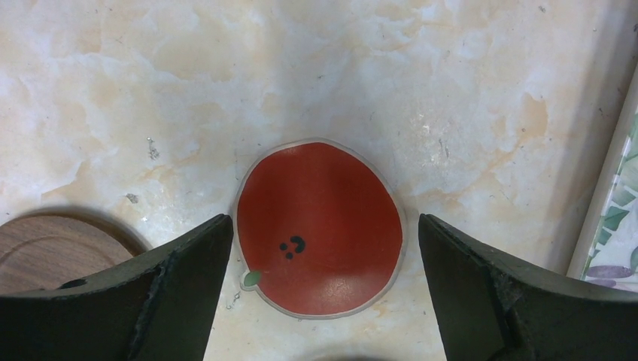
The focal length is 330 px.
Measured from the fingertips, the brown coaster located at (44,247) is 13.0 cm away.
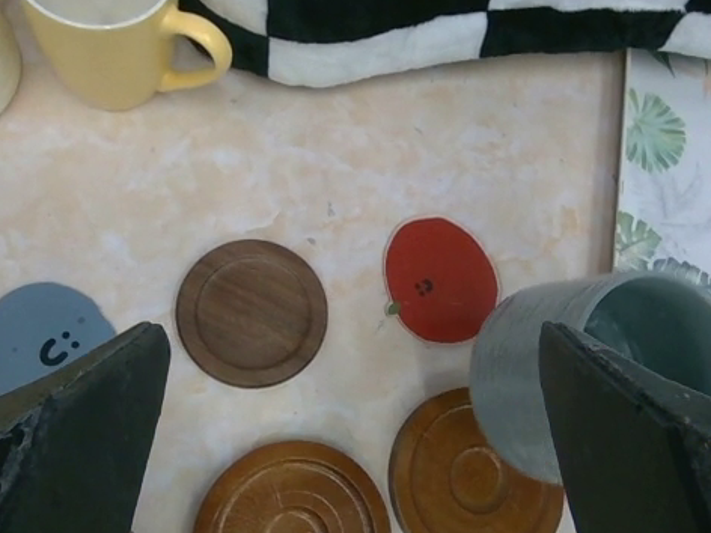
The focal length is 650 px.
Measured from the fingertips, the red coaster located at (440,279) is 28.7 cm away.
